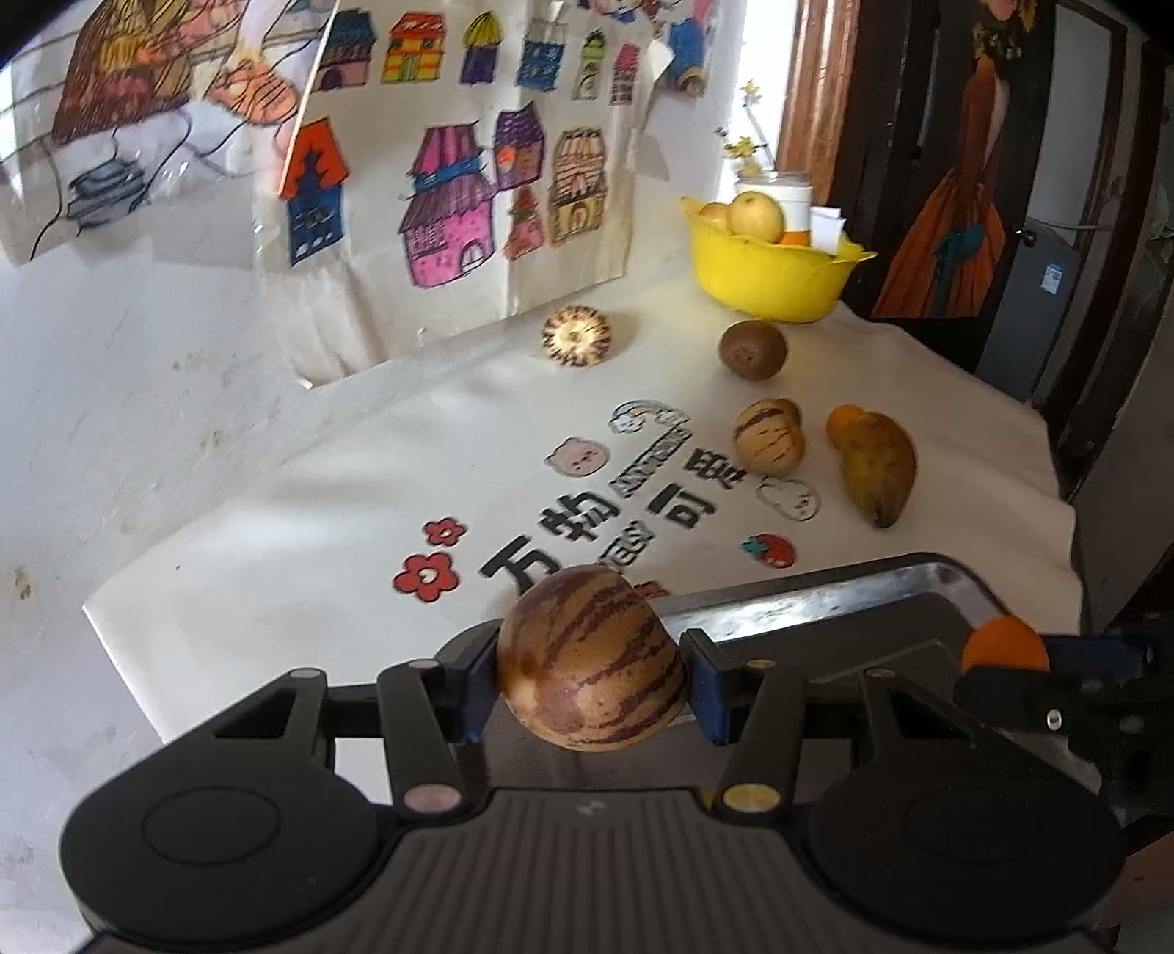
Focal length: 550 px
1. width of the striped melon near (x=588, y=667)? Use a full sentence.
The width across the striped melon near (x=588, y=667) works out to 4.2 cm.
2. Quick one: depth of the small orange near (x=1009, y=643)? Use a full sentence.
As far as I can tell, the small orange near (x=1009, y=643) is 13.1 cm from the camera.
